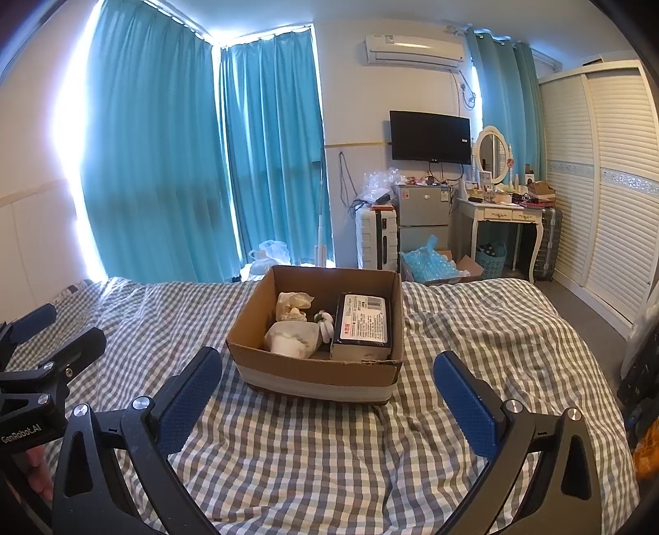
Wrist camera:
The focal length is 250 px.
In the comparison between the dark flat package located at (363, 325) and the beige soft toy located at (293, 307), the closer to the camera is the dark flat package.
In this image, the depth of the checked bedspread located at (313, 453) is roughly 0.26 m.
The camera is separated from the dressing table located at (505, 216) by 1.57 m.
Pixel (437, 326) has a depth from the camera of 0.41 m.
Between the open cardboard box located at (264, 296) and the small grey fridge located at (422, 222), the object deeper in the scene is the small grey fridge.
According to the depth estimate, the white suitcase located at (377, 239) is 1.79 m from the camera.
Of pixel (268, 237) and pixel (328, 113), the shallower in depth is pixel (328, 113).
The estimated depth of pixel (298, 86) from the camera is 1.76 m.
